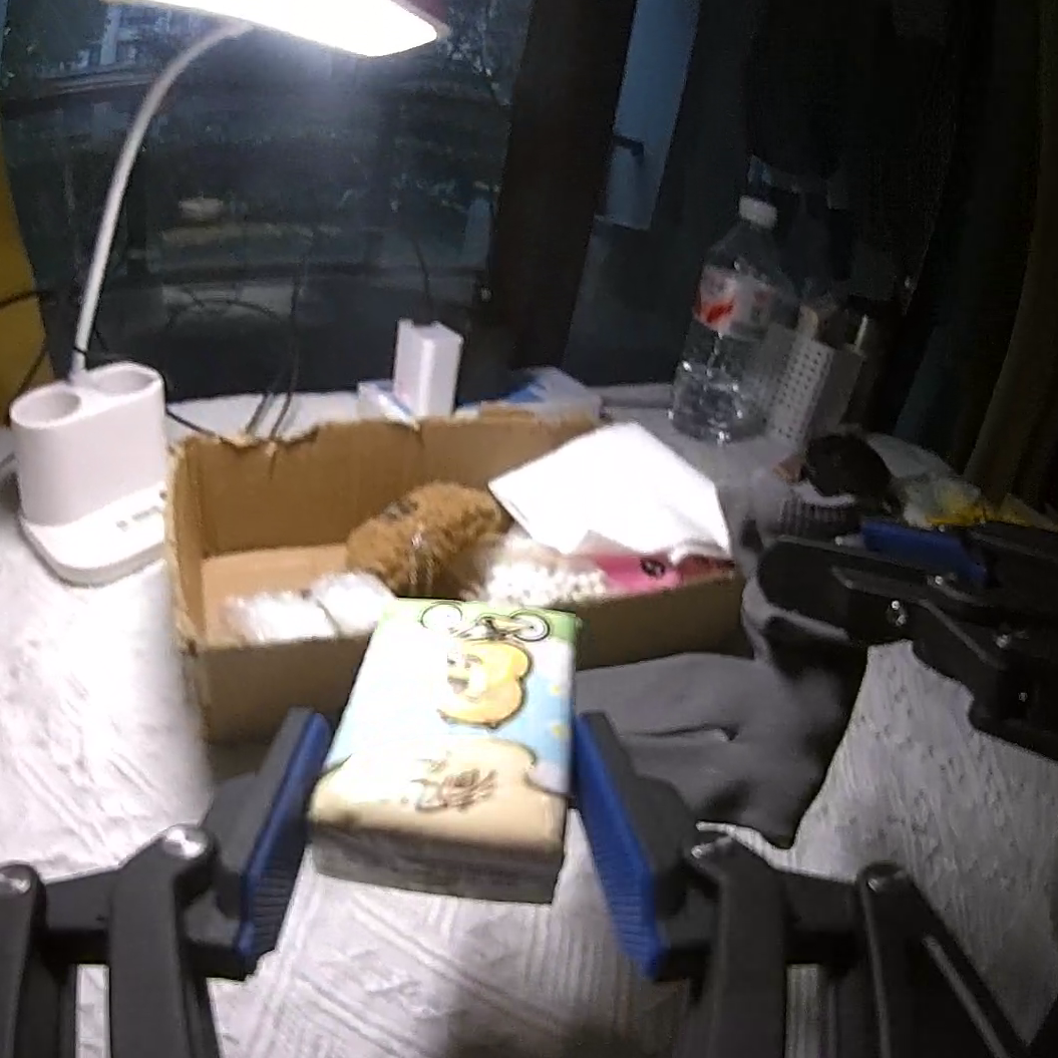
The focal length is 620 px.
(1) In the camera image, which way should you move to go from the tissue pack @ (458,730) toward the sock @ (709,730), left or right?
Options: left | right
Solution: right
(2) To crop this photo so the tissue pack @ (458,730) stays in but the sock @ (709,730) is cut off, which side should I trim from, right or left?
Options: left | right
Solution: right
(3) Would panning the wrist camera slightly left bring the cardboard box @ (248,670) nearer the image centre?
Options: yes | no
Solution: yes
